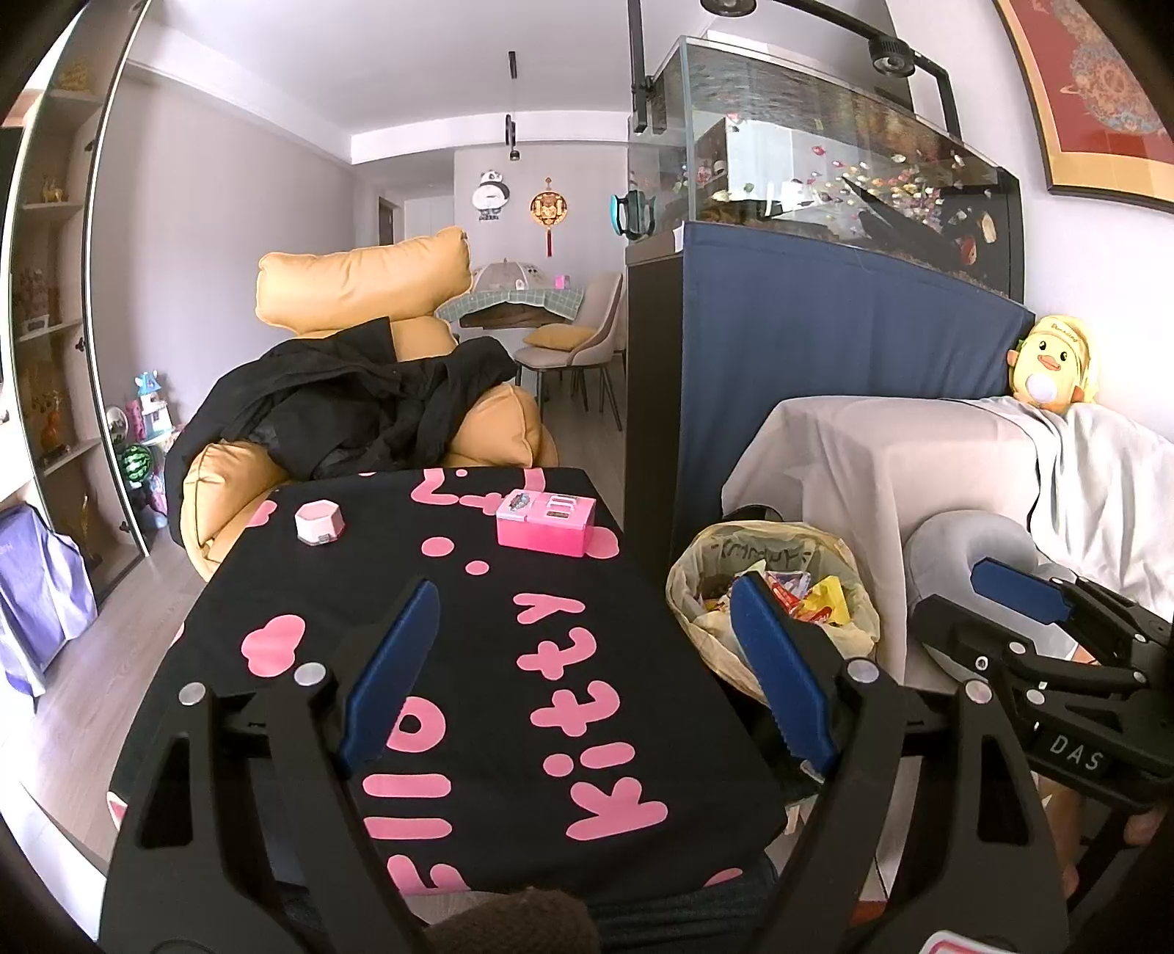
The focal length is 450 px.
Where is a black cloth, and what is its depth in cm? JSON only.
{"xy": [456, 661], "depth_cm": 36.0}
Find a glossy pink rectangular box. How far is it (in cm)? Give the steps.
Pixel: (545, 522)
Edge pixels: (494, 514), (590, 528)
Size in the image = sqrt((590 - 494)^2 + (528 - 514)^2) = 97 px
True size: about 11.5 cm
Distance from the camera = focal length * true size / size in the image = 450 * 11.5 / 97 = 53.4 cm
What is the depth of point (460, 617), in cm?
41.5
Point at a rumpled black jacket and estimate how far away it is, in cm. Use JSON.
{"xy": [353, 412], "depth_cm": 77.2}
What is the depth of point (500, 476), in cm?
72.7
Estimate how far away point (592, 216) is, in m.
4.099
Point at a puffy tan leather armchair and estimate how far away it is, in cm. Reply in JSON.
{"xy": [367, 283], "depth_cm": 105.6}
